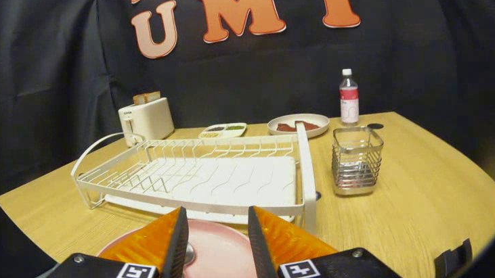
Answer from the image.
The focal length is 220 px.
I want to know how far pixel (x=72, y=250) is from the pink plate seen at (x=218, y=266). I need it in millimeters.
Approx. 232 mm
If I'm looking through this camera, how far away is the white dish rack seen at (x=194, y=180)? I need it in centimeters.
Approx. 42.6 cm
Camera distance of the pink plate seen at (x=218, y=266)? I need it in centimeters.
Approx. 20.5 cm
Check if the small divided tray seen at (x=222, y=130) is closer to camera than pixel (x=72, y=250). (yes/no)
No
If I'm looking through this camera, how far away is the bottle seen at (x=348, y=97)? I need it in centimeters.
Approx. 60.9 cm
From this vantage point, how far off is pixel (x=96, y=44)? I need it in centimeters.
Approx. 88.8 cm
